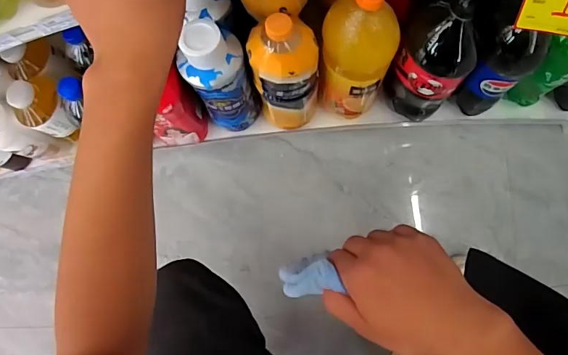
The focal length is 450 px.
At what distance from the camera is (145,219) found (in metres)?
0.32

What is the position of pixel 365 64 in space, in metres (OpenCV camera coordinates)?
(0.107, -0.145, 0.554)

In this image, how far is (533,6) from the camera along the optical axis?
38.7 centimetres

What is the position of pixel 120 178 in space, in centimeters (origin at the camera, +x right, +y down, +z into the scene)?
(-10.9, -0.1, 28.7)

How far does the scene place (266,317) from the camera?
0.82 metres

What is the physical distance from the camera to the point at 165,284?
52.2 cm

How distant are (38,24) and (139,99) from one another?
18.9 cm

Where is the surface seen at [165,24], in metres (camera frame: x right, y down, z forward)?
(-0.071, -0.100, 0.267)

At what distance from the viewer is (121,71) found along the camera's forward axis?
0.880 feet

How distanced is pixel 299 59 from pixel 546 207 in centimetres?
61.7

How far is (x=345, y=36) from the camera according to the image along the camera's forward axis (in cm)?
50.5

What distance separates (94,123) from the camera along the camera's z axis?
0.922 feet

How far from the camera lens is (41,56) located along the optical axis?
0.60 m

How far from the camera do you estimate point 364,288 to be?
1.063 feet
